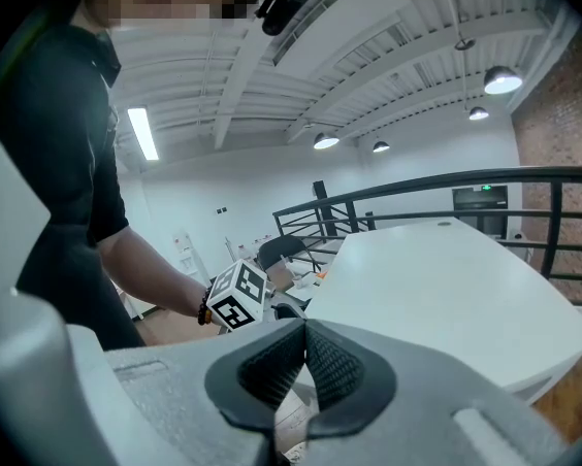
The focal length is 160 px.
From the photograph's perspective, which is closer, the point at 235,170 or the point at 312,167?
the point at 235,170

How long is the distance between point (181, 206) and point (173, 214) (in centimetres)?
22.7

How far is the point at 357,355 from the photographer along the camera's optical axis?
0.196 ft

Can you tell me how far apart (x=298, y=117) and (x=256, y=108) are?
1.074 metres

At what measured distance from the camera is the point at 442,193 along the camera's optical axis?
335.3 centimetres

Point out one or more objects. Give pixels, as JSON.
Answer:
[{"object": "black railing", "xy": [472, 181]}]

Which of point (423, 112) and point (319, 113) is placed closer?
point (319, 113)

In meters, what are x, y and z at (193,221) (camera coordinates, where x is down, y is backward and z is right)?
(-0.264, -3.079, -2.077)

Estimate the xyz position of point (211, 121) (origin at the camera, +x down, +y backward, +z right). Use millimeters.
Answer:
(-2212, -2589, -1616)

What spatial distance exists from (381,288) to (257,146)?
162.93 inches

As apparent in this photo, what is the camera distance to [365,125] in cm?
372.4

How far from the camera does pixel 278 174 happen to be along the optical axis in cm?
390.3

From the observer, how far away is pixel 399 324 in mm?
229

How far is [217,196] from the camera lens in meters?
3.285

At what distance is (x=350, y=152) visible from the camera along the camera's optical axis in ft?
16.685

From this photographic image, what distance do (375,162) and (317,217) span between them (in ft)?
13.178

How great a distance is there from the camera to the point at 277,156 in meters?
3.868

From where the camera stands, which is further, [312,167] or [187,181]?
[312,167]
